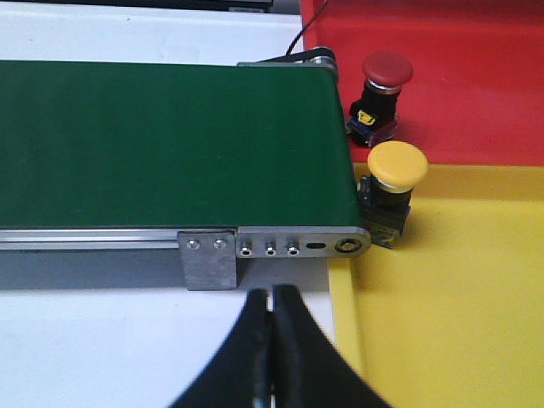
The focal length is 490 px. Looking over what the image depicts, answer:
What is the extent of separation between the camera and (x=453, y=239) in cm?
37.1

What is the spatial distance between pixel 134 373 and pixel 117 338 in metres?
0.026

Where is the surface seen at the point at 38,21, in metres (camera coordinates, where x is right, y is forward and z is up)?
(-0.244, 0.511, 0.191)

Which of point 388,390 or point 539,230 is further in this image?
point 539,230

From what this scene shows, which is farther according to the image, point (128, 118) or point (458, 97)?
point (458, 97)

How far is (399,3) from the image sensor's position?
530 mm

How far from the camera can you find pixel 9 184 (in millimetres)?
293

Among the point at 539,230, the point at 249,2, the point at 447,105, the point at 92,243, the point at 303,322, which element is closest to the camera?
the point at 303,322

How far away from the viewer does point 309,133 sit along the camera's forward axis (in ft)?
1.095

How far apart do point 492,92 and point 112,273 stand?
389 millimetres

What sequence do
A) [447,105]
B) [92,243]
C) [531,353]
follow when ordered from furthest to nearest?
[447,105] → [531,353] → [92,243]

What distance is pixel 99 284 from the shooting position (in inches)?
13.24

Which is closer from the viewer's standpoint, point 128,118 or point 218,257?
point 218,257

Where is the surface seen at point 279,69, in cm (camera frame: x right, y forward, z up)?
(0.6, 37.2, 10.3)

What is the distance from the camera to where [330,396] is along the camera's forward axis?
7.1cm

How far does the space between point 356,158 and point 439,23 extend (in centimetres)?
26.1

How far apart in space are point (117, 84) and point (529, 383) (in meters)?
0.337

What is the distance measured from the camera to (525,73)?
503 mm

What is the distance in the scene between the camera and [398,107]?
46.0 cm

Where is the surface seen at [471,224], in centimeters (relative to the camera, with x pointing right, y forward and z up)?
(15.4, 38.0, -1.6)

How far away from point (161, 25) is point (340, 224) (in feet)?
1.132

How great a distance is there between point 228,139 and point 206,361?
142mm

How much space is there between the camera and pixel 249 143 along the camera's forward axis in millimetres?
325
